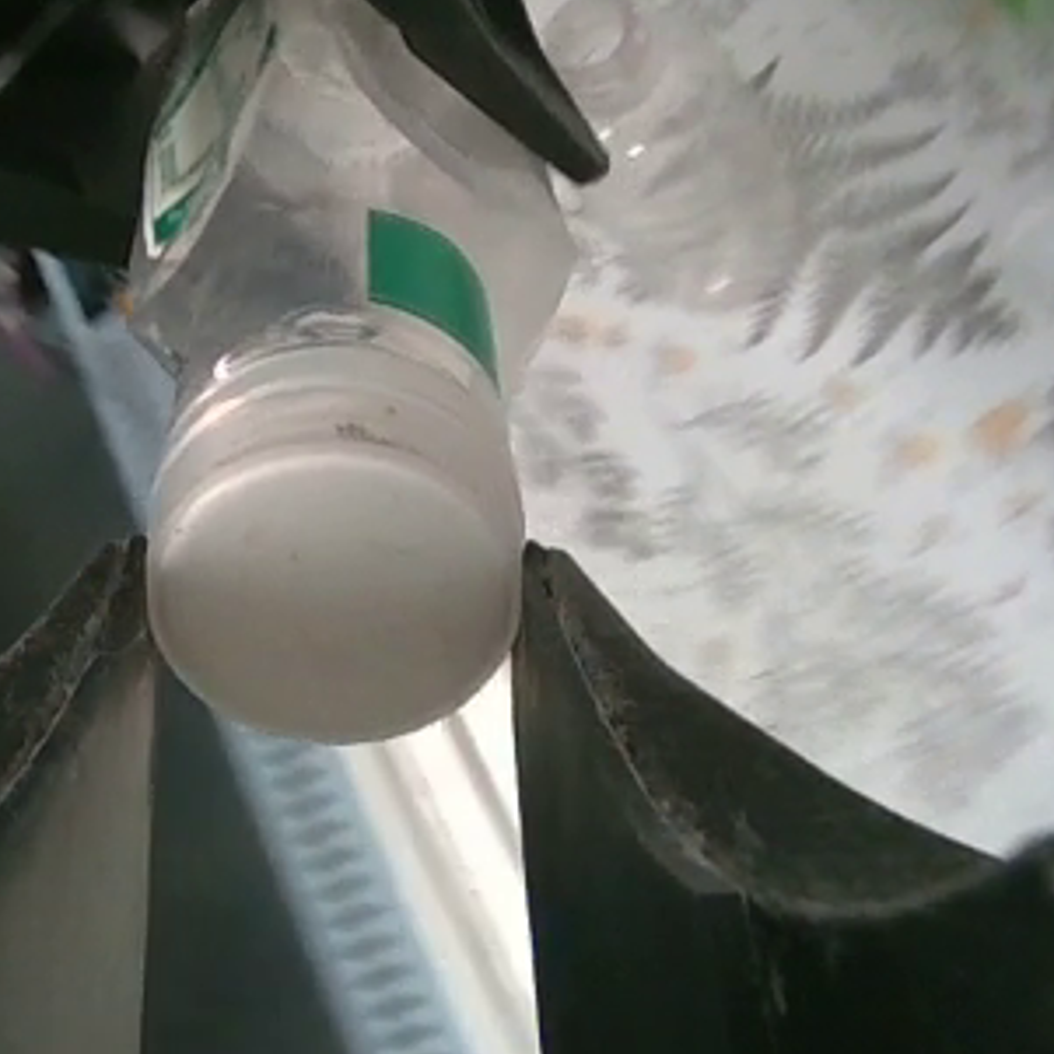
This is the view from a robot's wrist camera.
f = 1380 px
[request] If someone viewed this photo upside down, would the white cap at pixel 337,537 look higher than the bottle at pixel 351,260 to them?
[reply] yes
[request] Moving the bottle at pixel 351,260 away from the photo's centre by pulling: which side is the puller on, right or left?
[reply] left
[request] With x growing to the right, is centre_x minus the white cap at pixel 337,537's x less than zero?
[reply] no
